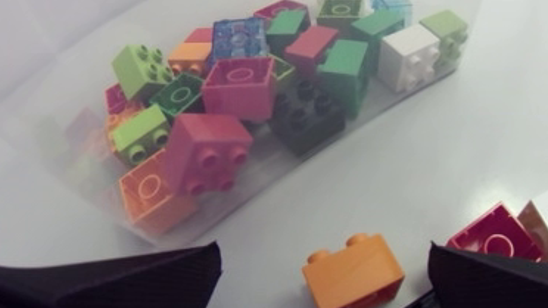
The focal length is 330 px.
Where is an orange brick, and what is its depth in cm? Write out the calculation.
Location: (352, 277)
Opposite edges: (310, 296), (393, 257)
Span in the image = sqrt((393 - 310)^2 + (296 - 257)^2) = 92 px
Real span: about 3.2 cm
Distance = focal length * real span / span in the image = 330 * 3.2 / 92 = 11.5 cm
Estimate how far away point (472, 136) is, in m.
0.179
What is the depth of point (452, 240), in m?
0.121
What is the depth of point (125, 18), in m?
0.068
